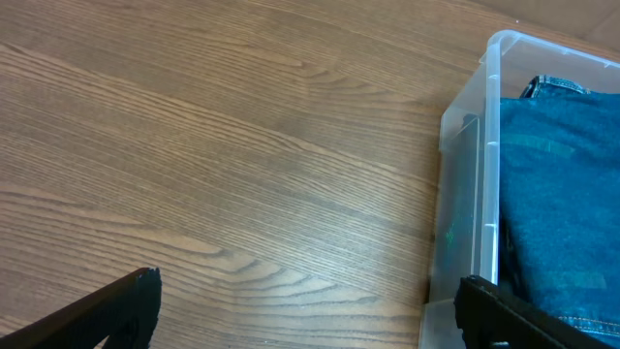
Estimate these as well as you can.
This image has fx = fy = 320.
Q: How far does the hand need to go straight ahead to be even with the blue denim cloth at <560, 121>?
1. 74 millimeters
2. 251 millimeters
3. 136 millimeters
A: 2
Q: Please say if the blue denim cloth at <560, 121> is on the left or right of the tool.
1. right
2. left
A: 1
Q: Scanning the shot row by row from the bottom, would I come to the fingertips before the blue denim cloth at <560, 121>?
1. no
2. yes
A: 2
